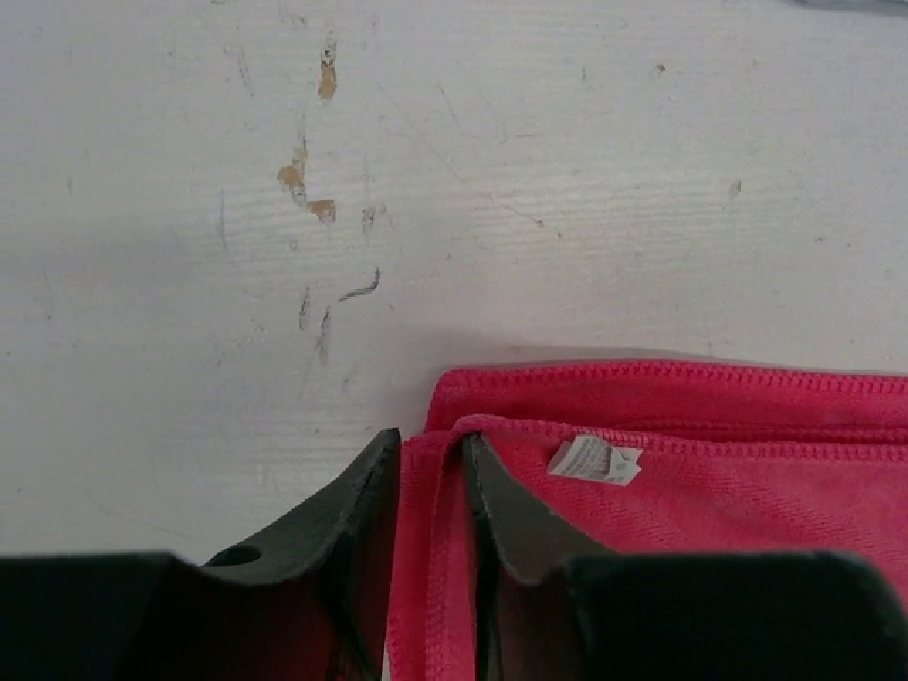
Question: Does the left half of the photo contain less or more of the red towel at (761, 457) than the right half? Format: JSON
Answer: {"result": "less"}

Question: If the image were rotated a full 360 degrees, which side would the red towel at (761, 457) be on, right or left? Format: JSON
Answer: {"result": "right"}

